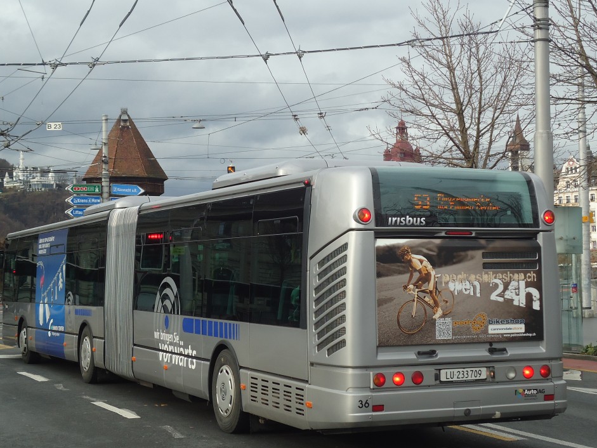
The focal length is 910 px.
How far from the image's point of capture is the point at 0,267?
75.2ft

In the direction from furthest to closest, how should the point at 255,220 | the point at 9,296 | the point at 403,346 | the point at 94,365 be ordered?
the point at 9,296, the point at 94,365, the point at 255,220, the point at 403,346

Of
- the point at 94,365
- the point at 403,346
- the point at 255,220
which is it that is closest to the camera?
the point at 403,346

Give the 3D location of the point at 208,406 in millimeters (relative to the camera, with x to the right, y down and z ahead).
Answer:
(-1254, 2539, 12676)

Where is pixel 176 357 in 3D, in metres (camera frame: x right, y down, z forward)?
(-1.57, 1.72, 11.77)

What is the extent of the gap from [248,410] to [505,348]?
9.27 feet

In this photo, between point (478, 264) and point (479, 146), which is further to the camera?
point (479, 146)

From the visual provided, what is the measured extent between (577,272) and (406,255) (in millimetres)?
14963

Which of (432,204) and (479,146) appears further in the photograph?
(479,146)

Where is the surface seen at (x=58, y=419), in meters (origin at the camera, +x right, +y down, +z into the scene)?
(-3.03, 2.47, 11.52)

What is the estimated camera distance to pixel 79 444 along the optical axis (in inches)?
381

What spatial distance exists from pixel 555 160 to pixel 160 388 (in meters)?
13.7

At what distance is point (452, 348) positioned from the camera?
325 inches

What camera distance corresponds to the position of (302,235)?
865 cm

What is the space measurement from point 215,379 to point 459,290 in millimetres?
3515

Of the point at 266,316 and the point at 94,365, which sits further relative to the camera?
the point at 94,365

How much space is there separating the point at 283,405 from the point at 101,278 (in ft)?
24.6

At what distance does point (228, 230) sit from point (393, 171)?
8.83ft

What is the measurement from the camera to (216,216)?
10.9m

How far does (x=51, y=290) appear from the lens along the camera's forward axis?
61.1ft

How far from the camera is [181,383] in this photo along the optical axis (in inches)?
456

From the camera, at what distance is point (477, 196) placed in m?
8.63

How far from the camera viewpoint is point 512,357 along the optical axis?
27.7 ft
